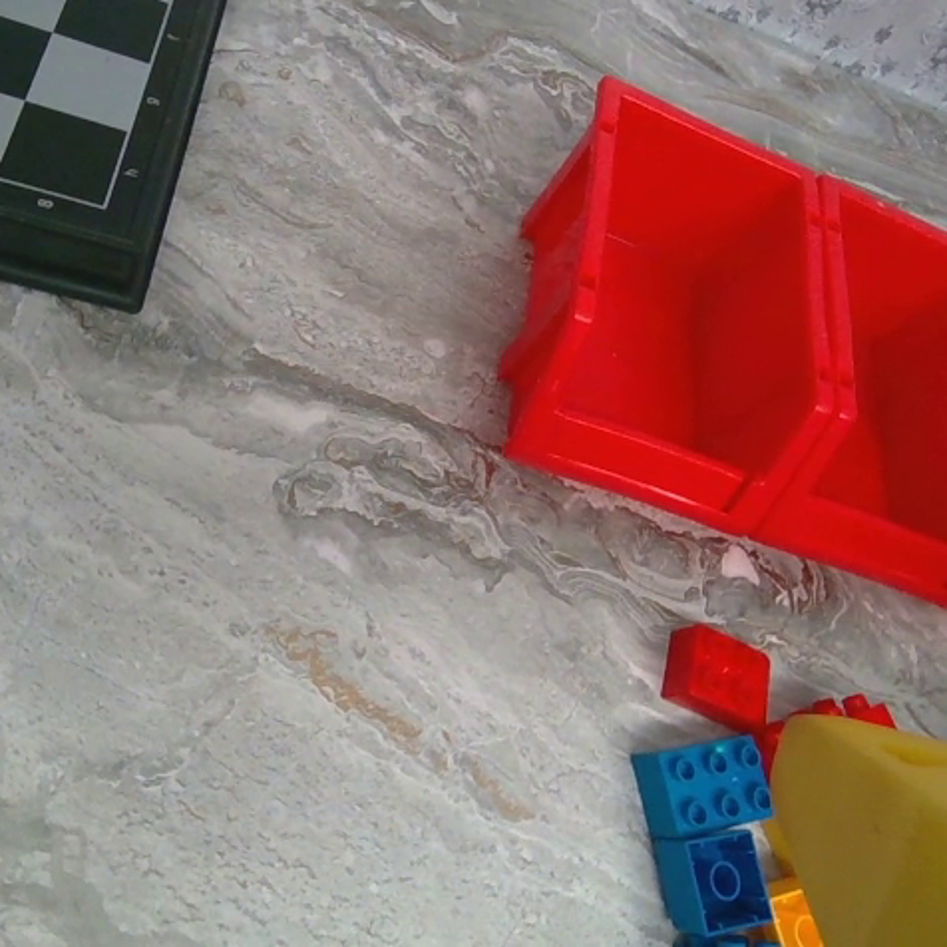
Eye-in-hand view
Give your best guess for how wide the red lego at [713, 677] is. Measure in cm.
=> roughly 4 cm
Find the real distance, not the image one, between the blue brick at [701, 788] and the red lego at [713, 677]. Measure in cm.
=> roughly 5 cm
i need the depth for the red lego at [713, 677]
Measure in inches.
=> roughly 13 in
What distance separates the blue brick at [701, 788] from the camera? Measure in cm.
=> roughly 30 cm
